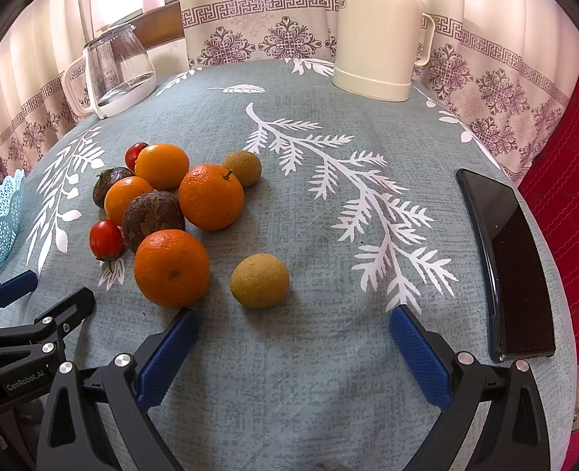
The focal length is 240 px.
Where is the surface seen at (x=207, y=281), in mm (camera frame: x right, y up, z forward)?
(-40, -23, 110)

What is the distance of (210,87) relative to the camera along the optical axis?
0.320 meters

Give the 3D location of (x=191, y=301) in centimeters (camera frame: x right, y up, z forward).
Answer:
(-4.8, -3.2, 10.5)

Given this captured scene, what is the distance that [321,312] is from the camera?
0.364ft

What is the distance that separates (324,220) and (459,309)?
0.327ft

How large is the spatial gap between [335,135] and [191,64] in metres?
0.482

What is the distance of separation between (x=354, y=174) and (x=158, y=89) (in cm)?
46.5

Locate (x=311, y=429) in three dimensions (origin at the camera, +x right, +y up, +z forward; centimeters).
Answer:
(0.9, -8.3, 7.6)

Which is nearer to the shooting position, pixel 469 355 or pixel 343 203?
pixel 469 355

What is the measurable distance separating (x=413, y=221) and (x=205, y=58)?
1.878 feet

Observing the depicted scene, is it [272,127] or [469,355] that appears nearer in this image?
[469,355]

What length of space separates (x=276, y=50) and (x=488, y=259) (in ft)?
1.913

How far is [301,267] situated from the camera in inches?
4.97

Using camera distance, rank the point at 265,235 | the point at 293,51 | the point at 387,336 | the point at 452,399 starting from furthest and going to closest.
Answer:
the point at 293,51, the point at 265,235, the point at 387,336, the point at 452,399

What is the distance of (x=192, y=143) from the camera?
0.211 metres

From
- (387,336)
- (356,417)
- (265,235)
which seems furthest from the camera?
(265,235)

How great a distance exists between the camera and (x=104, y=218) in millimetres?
159

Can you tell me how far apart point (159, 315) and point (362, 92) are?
1.152 ft

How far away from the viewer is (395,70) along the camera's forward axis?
0.813 ft

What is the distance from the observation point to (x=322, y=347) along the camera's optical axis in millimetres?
100

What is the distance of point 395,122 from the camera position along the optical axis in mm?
230

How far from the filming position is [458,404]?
1.57 inches

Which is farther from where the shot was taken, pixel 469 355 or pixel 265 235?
pixel 265 235
